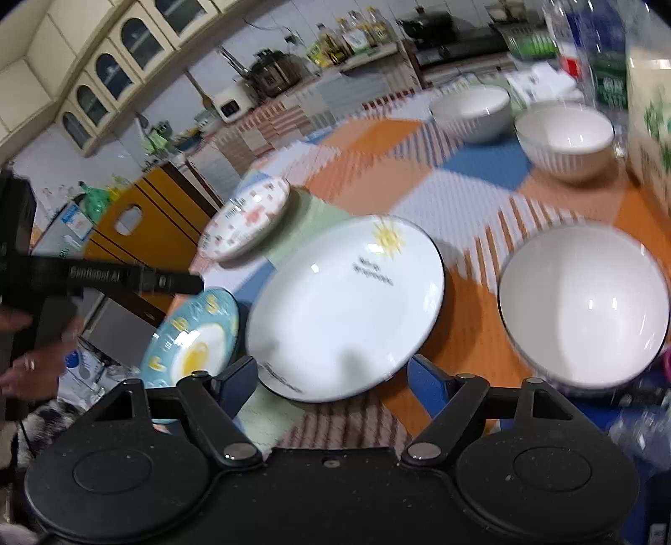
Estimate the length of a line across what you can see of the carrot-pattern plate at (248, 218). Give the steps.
Physical size ≈ 19.2 cm
Edges: (209, 258), (287, 180)
Size in the image = √((287 − 209)² + (258 − 180)²) = 110 px
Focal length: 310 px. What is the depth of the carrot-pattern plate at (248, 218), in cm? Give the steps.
Depth = focal length × physical size ÷ size in the image = 310 × 19.2 ÷ 110 = 54.1 cm
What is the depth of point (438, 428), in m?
0.065
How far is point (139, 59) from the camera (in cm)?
119.6
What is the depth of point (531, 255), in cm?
18.0
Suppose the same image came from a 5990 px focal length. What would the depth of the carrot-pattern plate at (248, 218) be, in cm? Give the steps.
Depth = focal length × physical size ÷ size in the image = 5990 × 19.2 ÷ 110 = 1045.5 cm
